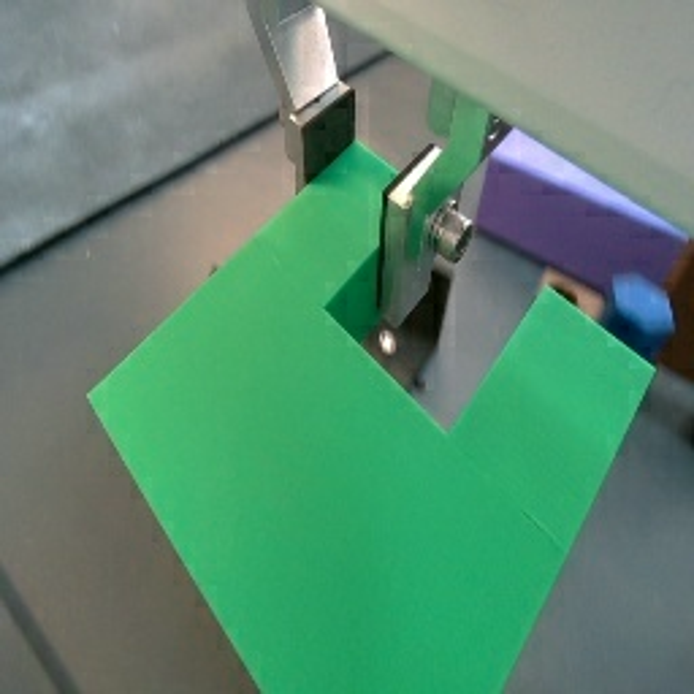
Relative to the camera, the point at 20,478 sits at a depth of 21.8 cm.
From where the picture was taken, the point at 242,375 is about 11.3 cm away.
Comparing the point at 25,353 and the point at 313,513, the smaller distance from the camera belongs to the point at 313,513.
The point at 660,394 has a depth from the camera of 27.2 cm.
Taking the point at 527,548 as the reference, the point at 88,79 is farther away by 25.6 cm.
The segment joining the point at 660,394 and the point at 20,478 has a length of 37.9 cm.
